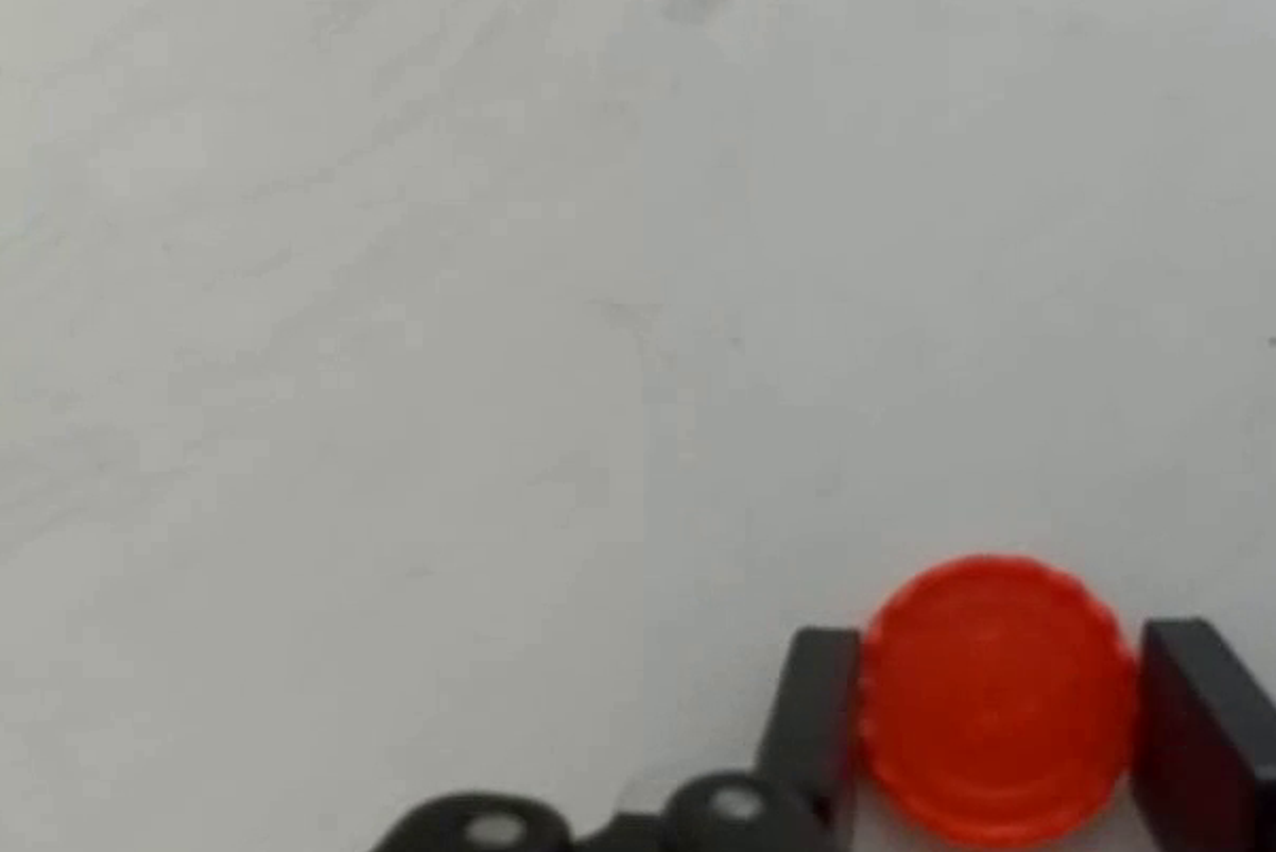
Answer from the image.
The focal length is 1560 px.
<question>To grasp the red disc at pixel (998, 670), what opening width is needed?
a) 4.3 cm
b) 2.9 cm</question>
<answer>b) 2.9 cm</answer>
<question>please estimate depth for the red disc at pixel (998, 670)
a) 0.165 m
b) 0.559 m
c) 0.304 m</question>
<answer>a) 0.165 m</answer>
